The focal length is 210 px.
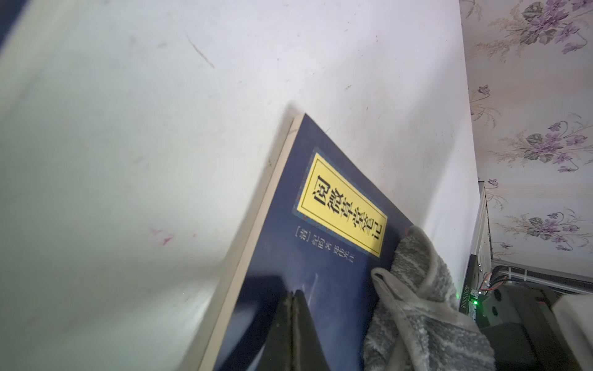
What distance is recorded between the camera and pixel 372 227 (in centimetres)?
14.4

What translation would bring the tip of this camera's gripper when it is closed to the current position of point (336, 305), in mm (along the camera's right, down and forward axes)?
(24, 14, 23)

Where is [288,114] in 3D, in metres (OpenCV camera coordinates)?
(-0.003, -0.033, 0.104)

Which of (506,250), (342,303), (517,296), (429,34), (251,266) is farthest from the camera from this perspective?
(506,250)

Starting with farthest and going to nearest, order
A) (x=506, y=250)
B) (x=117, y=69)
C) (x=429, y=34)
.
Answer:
(x=506, y=250) > (x=429, y=34) > (x=117, y=69)

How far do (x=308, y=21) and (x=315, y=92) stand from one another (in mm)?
34

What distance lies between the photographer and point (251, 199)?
92 millimetres

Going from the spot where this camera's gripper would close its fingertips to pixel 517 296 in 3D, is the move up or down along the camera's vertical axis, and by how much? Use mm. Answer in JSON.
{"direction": "down", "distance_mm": 23}

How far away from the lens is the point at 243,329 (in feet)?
0.270

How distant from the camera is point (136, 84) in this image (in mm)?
63

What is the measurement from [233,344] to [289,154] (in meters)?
0.076

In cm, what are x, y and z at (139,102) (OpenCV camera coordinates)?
(-4.8, -2.4, 6.4)

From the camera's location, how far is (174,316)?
7.2 cm

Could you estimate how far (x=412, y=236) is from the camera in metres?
0.162

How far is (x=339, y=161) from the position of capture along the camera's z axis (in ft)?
0.392

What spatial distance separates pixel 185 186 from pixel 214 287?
0.039 metres

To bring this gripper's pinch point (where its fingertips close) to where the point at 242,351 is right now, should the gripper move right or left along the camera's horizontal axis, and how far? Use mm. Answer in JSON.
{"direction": "left", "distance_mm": 21}

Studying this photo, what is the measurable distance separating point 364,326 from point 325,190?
95mm

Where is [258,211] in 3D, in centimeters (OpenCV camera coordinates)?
(-1.6, 1.2, 9.3)

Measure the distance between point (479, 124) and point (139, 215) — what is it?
680 mm

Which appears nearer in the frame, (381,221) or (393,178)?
(381,221)

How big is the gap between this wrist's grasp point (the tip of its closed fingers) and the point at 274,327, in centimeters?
2.6

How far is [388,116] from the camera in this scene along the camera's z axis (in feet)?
0.586

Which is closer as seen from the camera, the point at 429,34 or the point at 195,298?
the point at 195,298

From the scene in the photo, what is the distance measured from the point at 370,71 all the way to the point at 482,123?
0.527 metres

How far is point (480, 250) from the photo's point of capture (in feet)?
1.536

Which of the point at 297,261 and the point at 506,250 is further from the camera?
the point at 506,250
